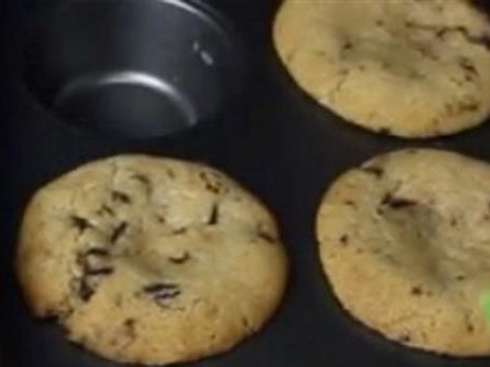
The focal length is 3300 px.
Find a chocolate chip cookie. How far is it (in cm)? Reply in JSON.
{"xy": [151, 259], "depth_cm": 82.1}
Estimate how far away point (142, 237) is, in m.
0.825
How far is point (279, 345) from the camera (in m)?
0.809
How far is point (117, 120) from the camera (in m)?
0.894
